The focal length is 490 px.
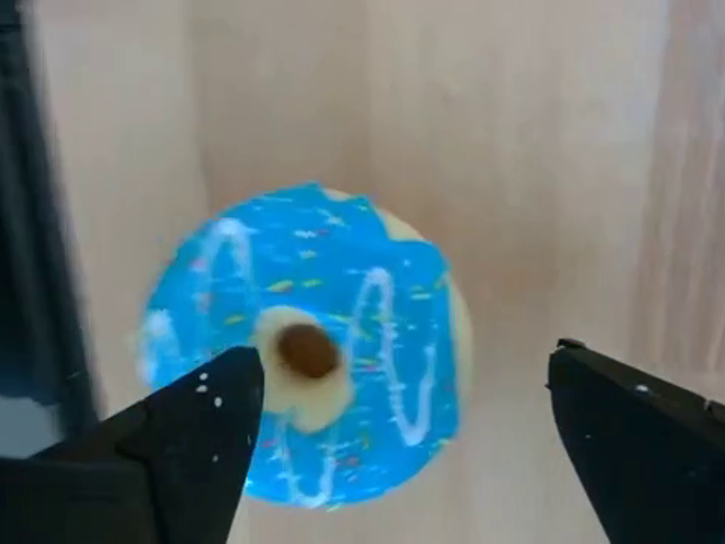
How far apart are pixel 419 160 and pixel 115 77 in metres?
0.086

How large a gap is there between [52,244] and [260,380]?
0.301 ft

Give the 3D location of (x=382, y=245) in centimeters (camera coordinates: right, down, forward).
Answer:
(0.4, -0.6, 10.7)

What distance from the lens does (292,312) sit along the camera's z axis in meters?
0.111

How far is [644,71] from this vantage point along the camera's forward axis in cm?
11.5

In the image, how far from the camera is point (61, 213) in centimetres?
14.4

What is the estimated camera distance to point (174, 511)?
0.066 meters

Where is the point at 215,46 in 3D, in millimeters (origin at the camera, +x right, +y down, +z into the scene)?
(-38, -59, 127)

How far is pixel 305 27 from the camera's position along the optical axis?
0.123m

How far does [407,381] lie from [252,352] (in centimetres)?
3.5

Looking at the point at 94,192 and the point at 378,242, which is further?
the point at 94,192

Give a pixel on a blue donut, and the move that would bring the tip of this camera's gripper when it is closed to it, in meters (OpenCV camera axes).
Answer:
[304,363], offset (-0.024, 0.004, 0.016)

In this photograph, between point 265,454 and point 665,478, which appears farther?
point 265,454

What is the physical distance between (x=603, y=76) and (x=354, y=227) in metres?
0.070

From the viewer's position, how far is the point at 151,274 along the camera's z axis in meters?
0.145

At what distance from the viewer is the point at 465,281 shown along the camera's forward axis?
0.435ft

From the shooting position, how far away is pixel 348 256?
0.348 feet
